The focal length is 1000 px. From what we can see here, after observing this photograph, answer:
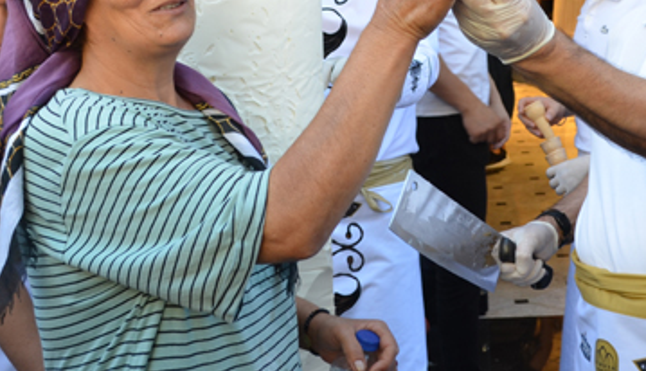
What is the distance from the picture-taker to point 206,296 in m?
1.20

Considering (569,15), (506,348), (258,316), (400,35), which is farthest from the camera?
(569,15)

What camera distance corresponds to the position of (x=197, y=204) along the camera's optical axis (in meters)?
1.16

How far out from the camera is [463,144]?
342cm

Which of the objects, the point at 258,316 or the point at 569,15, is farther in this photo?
the point at 569,15

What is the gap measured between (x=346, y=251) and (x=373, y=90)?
1.64m

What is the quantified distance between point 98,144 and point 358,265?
1.61 metres

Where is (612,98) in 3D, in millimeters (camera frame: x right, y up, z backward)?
(398, 119, -1341)

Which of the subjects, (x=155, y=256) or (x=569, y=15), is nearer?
(x=155, y=256)

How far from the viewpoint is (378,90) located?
44.4 inches

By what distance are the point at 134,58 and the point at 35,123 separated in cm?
15

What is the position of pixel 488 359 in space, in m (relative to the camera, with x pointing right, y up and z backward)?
(0.64, -0.67, -3.87)

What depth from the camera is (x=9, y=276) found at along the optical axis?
1.42 m

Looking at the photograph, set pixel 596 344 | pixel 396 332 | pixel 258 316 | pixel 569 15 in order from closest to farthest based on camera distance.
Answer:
pixel 258 316 → pixel 596 344 → pixel 396 332 → pixel 569 15

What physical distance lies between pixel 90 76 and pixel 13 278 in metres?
0.31

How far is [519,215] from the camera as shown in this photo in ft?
18.5

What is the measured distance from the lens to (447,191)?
344cm

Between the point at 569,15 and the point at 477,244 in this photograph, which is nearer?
the point at 477,244

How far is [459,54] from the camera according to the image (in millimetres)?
3436

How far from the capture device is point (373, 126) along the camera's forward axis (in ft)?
3.67

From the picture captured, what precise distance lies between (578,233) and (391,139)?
2.90 ft

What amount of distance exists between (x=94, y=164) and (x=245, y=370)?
35 cm

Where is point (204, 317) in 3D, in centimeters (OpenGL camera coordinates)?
(-15, -17, -130)
